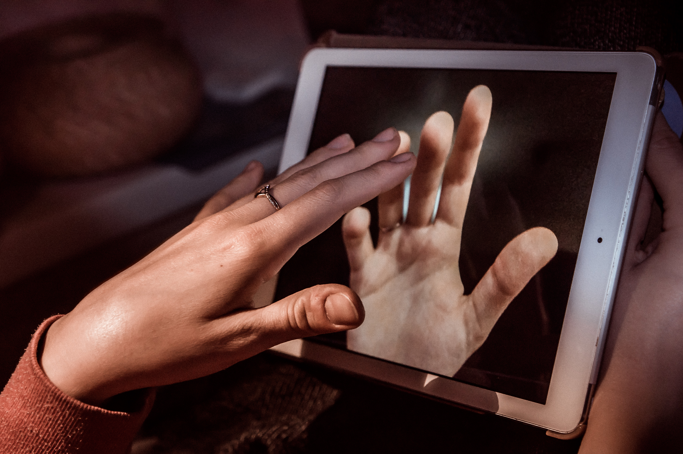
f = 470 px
Of the two, the surface at column 366, row 91 and the surface at column 652, row 367, which one is farther back? the surface at column 366, row 91
What distance separates the surface at column 652, row 367 from the tablet screen near column 499, row 197? A rough figure will do. 113 mm
In the actual world, the surface at column 409, row 269 is how far from the tablet near column 511, row 193? A rough figure will do. 71 mm
how far is it the surface at column 182, row 347 to the surface at column 366, row 91
A rough figure will do. 188 mm
The tablet near column 511, row 193 — depth? A rough figure will do. 252 mm
